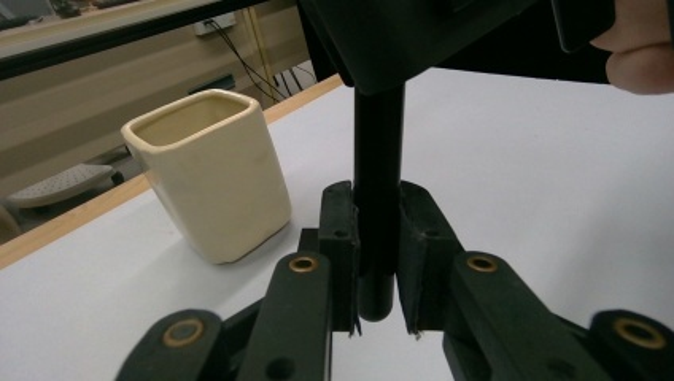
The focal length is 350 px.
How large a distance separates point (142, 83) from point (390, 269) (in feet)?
4.72

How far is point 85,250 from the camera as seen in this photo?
1.028 ft

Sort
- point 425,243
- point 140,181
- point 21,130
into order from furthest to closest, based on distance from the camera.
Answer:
point 21,130, point 140,181, point 425,243

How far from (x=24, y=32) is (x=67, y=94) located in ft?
0.63

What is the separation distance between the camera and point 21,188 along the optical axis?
1.12 meters

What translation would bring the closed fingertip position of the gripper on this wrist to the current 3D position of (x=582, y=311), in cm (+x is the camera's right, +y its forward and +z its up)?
(12.8, 7.8, -6.1)

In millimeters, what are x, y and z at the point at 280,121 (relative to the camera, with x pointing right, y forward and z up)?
(-79, 476, 95)

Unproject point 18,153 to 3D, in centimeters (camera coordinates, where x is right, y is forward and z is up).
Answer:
(-101.0, 108.3, 11.9)

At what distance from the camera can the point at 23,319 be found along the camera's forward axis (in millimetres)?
257

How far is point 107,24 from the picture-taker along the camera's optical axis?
1085 millimetres

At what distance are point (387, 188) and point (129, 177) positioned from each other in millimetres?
1955

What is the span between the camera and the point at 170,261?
282mm

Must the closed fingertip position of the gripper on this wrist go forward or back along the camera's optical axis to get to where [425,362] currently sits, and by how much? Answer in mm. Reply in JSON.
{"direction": "forward", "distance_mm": 71}

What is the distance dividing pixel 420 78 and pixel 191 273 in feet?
1.35

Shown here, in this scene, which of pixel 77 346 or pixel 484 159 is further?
pixel 484 159

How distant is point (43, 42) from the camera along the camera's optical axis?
1.01 metres

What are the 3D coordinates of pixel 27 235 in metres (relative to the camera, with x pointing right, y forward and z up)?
(-0.350, 0.387, -0.051)

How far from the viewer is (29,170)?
3.669ft

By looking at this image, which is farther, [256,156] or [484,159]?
[484,159]

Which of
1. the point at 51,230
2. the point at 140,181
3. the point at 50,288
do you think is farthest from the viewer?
the point at 140,181

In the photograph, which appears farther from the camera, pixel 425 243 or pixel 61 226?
pixel 61 226

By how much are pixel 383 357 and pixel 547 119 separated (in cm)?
31.1

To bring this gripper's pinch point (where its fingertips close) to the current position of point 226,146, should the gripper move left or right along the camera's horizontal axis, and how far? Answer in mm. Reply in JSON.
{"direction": "left", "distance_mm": 81}

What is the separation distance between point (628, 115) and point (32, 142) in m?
1.48

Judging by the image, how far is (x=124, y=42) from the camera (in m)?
0.94

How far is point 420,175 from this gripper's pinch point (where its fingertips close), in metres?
0.22

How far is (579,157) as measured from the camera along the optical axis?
0.30 meters
